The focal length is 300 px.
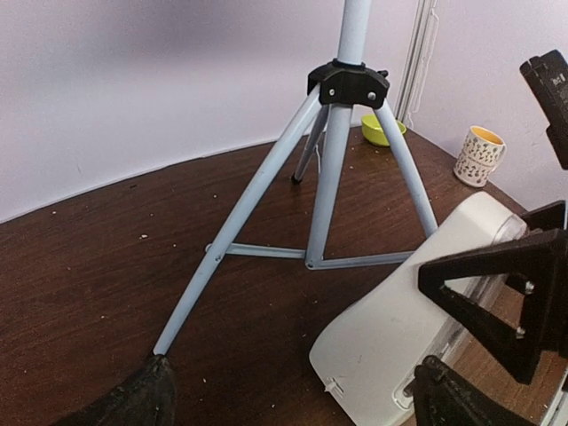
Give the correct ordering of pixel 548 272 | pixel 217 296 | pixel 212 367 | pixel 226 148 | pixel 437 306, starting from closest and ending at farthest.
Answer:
pixel 548 272
pixel 437 306
pixel 212 367
pixel 217 296
pixel 226 148

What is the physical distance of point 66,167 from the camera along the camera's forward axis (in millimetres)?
448

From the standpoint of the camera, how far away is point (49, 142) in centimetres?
40.2

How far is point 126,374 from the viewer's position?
0.849ft

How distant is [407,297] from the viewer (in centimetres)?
16.2

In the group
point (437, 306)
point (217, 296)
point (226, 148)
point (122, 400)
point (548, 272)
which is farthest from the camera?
point (226, 148)

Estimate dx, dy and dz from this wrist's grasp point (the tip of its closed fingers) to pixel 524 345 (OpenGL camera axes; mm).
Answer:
(99, 0, -2)

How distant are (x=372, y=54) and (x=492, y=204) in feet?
2.292

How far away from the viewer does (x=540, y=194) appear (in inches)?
22.37

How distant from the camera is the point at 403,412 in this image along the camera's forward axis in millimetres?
169

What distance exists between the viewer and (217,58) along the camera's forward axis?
0.497 metres

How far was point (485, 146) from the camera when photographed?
527 mm

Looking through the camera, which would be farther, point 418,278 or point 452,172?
point 452,172

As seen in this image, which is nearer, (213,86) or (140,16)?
(140,16)

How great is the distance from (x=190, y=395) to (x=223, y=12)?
23.10 inches

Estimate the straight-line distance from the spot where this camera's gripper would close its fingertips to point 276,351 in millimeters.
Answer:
229

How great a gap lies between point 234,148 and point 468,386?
615mm

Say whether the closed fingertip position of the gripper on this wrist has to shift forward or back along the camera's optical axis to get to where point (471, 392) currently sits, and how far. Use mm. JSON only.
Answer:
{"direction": "back", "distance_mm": 30}

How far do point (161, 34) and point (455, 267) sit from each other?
541 millimetres

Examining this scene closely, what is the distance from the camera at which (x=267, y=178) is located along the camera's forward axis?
21.7 centimetres

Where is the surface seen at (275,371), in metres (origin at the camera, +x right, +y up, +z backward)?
(-0.017, -0.156, -0.287)

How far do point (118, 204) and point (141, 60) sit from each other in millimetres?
254

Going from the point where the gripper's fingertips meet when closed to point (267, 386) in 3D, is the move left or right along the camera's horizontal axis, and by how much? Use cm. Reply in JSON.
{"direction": "left", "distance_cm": 2.6}

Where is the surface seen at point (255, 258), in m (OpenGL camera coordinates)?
(-0.049, -0.049, -0.401)

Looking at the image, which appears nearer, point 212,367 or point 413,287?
point 413,287

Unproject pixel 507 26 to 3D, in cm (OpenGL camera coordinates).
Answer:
(52.3, 47.5, -48.7)

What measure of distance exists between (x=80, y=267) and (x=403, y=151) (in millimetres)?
429
